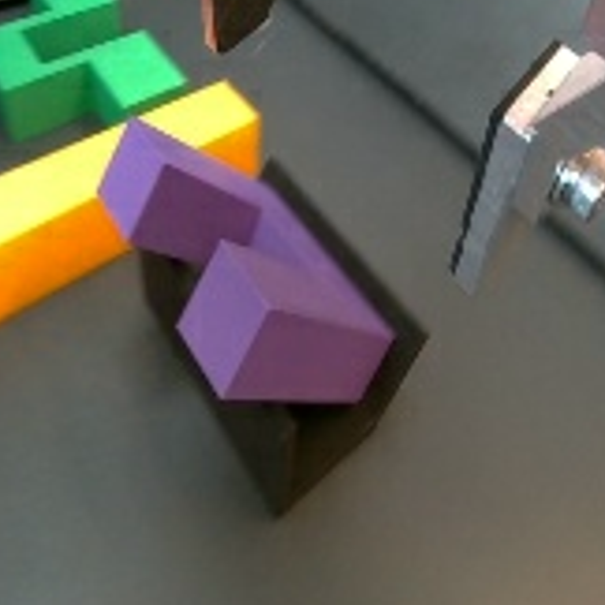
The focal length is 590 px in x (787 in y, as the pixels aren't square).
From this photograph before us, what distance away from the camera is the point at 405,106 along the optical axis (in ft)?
1.429

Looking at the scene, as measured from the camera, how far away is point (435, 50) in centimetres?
42.7

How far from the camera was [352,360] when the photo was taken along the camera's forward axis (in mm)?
256

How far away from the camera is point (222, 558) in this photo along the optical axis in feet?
0.811

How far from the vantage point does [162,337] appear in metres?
0.303

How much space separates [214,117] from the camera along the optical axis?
343 mm

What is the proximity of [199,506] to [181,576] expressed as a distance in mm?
24

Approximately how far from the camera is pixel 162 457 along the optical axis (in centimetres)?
26.9

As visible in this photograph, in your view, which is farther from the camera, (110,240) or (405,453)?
(110,240)

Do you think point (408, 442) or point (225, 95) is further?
point (225, 95)

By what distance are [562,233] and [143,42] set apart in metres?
0.295

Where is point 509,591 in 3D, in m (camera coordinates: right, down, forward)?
(0.087, 0.091, 0.250)

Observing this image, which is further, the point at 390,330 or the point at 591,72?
the point at 390,330

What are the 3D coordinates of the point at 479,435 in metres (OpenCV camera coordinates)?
(0.087, 0.048, 0.289)

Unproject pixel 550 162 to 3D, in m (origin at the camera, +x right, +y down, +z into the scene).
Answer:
(0.046, -0.019, 0.105)

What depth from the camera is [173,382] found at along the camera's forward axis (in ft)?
0.951

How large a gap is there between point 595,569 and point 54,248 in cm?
28.0

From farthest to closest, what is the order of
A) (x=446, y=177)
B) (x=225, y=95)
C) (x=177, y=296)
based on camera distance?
(x=446, y=177)
(x=225, y=95)
(x=177, y=296)

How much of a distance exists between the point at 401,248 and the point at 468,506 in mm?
127

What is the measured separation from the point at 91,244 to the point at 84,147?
0.136 ft

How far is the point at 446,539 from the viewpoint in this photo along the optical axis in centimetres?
26.0

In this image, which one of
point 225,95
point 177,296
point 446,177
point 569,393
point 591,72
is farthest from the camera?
point 446,177

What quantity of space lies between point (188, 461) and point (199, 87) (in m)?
0.234
